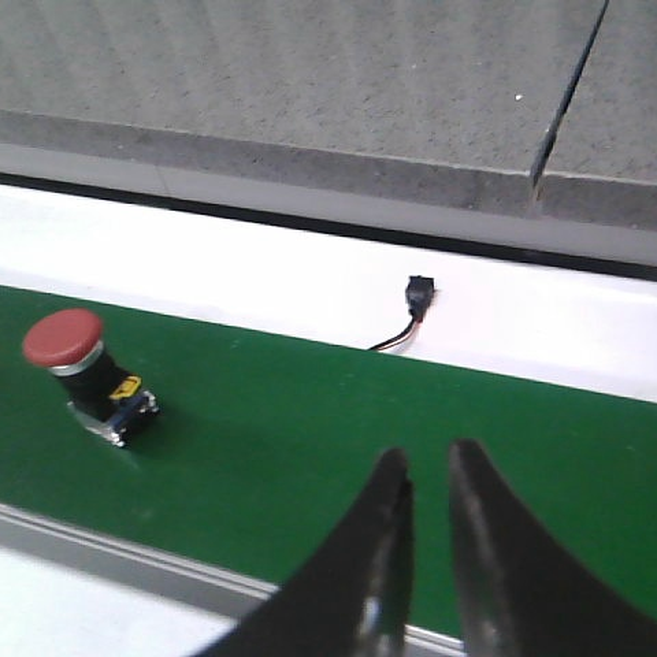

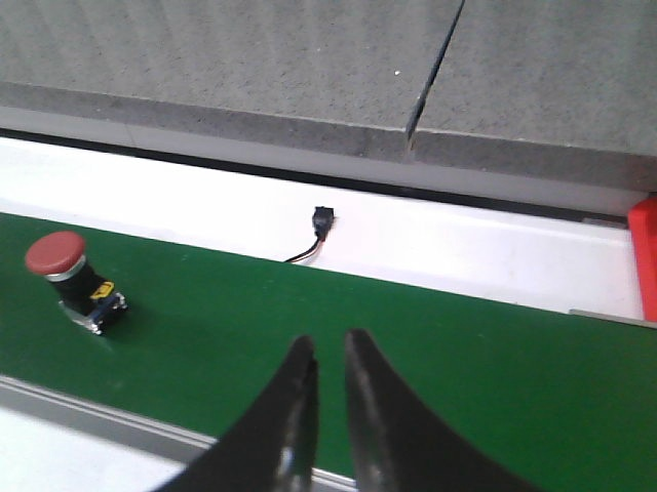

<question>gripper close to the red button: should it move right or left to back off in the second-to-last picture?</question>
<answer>Right</answer>
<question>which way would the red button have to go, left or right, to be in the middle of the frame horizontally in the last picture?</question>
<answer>Right</answer>
